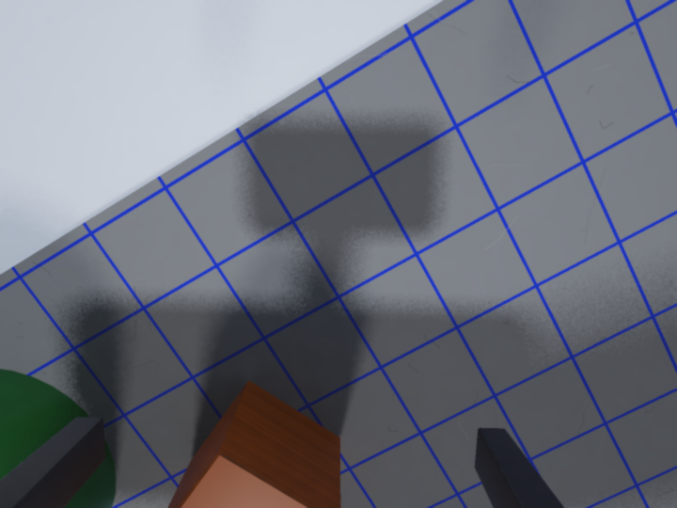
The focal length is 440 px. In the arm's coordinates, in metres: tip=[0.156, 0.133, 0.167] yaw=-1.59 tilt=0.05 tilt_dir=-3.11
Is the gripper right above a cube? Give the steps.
Cube: pixel (263, 459)
Where the gripper would land: (310, 329)
Gap right in the image: about -0.012 m
Gap up in the image: about -0.029 m
Image right, in the arm's axes = (cos(yaw), sin(yaw)) = (cos(-1.59), sin(-1.59)) = (-0.019, -1.000)
Image up, in the arm's axes = (-sin(yaw), cos(yaw)) = (1.000, -0.019)
Move = gap right * image right + gap up * image up = -0.012 * (-0.019, -1.000) + (-0.029) * (1.000, -0.019) = (-0.029, 0.013) m
New position = tip + move = (0.156, 0.133) + (-0.029, 0.013) = (0.127, 0.146) m
Distance to move = sqrt((-0.029)^2 + 0.013^2) = 0.032 m
Lined up (within 0.02 m)? 0.032 >= 0.02, so no
